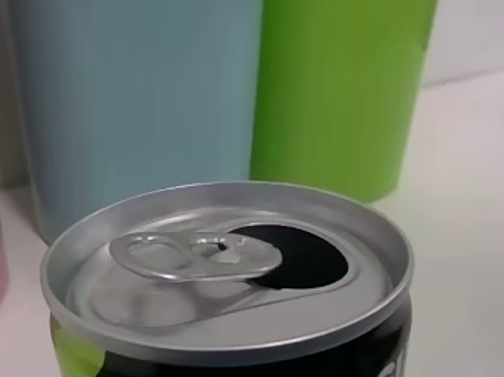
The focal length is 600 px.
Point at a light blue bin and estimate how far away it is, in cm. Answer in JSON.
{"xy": [135, 29], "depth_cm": 30.3}
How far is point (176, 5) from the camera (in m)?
0.302
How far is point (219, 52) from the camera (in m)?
0.329
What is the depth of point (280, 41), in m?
0.405
